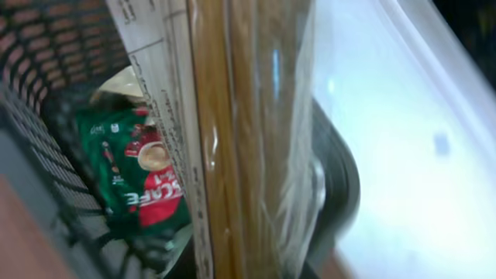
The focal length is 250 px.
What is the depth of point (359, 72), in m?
0.38
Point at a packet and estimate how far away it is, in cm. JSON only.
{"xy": [122, 146], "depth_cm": 37.9}
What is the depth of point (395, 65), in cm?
34.1
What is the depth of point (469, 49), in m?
0.31
